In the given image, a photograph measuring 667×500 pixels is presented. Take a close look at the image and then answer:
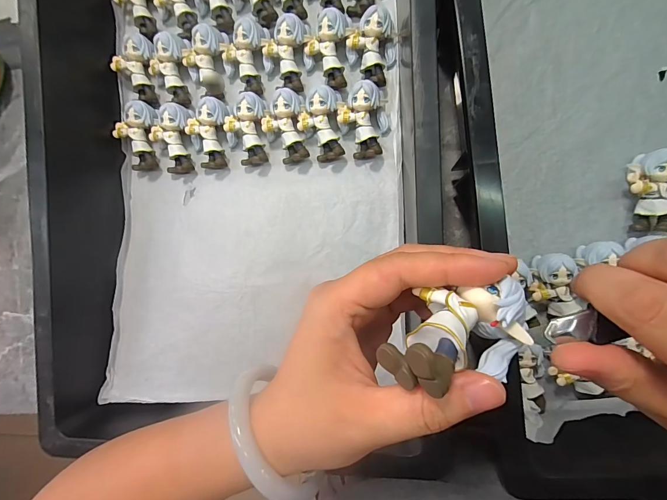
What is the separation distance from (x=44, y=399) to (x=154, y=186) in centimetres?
19.9

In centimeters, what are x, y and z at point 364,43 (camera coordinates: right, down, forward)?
(2.6, -17.6, 28.2)

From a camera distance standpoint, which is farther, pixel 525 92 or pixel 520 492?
pixel 525 92

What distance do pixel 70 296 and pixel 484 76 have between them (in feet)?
1.142

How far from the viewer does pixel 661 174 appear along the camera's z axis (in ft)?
0.818

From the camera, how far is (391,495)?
202 millimetres

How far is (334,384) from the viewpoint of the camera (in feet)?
0.405

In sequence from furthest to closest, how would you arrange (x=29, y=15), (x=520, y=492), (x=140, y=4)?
(x=140, y=4), (x=29, y=15), (x=520, y=492)

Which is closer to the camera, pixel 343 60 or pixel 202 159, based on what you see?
pixel 343 60

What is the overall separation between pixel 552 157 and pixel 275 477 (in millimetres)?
314

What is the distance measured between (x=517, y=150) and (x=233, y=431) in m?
0.301

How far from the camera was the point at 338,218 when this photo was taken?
11.95 inches

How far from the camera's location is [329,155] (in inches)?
11.67

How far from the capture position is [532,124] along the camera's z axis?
0.285m

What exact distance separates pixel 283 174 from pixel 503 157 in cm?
20.0

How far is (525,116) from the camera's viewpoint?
0.285 meters

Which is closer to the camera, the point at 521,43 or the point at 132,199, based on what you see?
the point at 521,43

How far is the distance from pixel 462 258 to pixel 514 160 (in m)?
0.215

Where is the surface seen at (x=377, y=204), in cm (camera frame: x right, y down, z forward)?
(4.0, -4.2, 30.1)

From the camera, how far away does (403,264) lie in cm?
12.7

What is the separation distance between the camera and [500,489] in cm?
21.5

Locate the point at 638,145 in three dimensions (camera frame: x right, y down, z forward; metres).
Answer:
(0.254, -0.087, 0.273)

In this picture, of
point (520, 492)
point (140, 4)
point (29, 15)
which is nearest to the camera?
point (520, 492)
